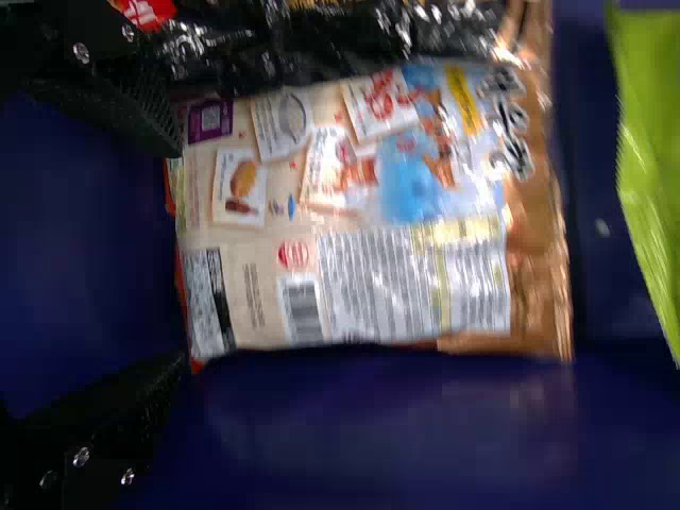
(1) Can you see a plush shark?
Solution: No.
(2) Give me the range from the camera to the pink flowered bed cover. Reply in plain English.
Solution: I don't see the pink flowered bed cover anywhere in the frame.
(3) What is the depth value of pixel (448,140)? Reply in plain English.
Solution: Its depth is about 8 inches.
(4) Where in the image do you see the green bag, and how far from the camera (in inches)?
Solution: (650,159), 7 inches
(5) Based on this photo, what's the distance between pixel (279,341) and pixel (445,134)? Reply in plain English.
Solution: They're about 5 inches apart.
